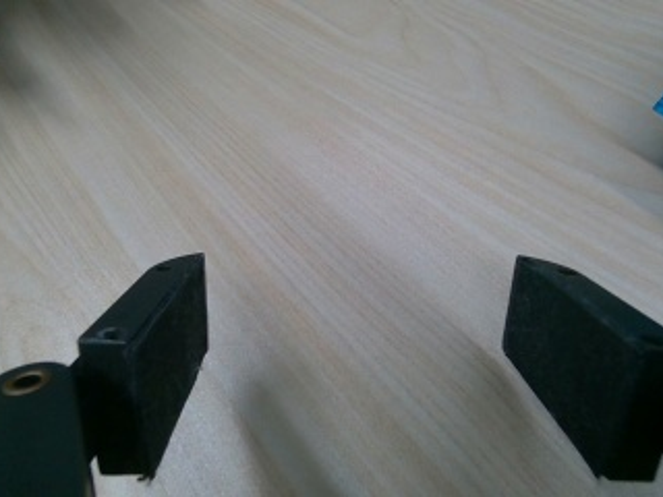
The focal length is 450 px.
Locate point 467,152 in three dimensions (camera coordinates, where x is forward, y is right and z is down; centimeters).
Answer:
(14.8, 4.4, -3.1)

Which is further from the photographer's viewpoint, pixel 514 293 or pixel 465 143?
pixel 465 143

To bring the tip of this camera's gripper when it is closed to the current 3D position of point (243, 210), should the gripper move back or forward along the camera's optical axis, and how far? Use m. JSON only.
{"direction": "forward", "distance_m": 0.031}

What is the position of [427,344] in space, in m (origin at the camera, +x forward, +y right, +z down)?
(0.114, 0.024, 0.024)

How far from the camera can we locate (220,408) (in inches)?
4.31

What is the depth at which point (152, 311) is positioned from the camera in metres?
0.068

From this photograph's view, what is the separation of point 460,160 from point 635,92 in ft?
0.216

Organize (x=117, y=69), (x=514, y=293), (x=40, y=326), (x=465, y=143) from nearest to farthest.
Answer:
(x=514, y=293) → (x=40, y=326) → (x=465, y=143) → (x=117, y=69)

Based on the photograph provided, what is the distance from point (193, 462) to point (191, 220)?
0.072 m

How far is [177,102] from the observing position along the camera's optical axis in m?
0.177

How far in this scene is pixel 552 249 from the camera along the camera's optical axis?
0.125 metres

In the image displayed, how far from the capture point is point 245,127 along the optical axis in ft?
0.540

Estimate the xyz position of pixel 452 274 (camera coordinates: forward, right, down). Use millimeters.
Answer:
(124, 33, 7)

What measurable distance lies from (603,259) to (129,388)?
0.118m

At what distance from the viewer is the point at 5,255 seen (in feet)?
0.468

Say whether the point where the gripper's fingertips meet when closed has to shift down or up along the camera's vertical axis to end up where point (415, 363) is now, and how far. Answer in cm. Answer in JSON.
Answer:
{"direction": "down", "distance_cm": 2.2}

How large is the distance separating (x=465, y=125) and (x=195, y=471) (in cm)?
13.1

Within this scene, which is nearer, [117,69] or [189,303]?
[189,303]

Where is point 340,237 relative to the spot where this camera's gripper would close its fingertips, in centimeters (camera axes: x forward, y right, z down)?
(2.1, -0.1, -1.0)

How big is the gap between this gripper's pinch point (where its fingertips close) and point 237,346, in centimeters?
3.5

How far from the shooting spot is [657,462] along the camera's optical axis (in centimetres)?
6.7

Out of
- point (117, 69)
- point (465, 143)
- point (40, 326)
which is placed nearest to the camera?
point (40, 326)

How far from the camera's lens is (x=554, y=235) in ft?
0.418

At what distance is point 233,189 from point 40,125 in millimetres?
96

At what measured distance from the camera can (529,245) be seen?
0.126 metres

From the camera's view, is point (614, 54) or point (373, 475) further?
point (614, 54)

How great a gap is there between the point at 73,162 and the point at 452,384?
152 mm
